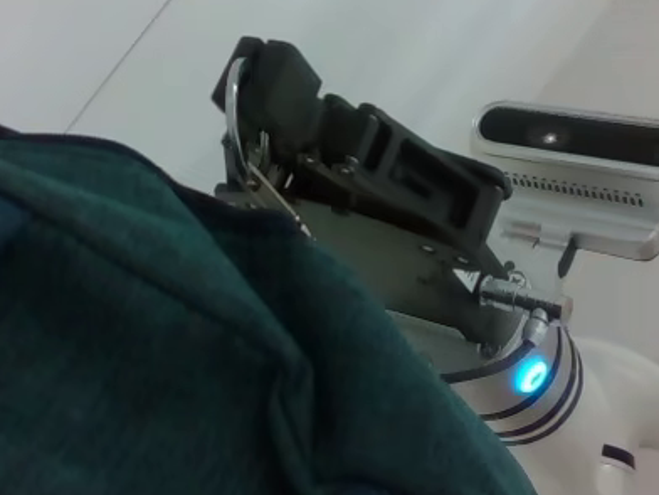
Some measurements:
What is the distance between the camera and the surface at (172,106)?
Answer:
roughly 772 millimetres
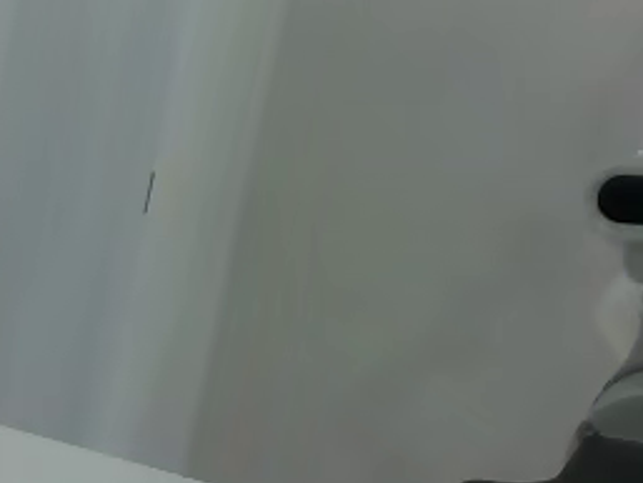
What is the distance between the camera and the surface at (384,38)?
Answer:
roughly 1731 millimetres
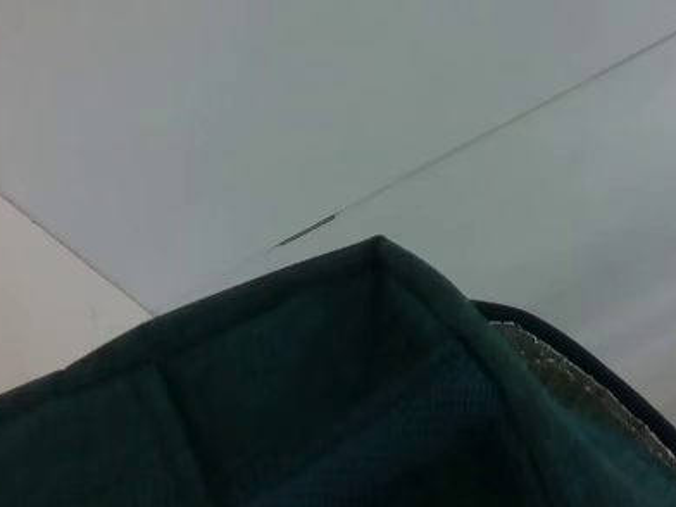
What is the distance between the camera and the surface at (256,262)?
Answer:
roughly 711 millimetres
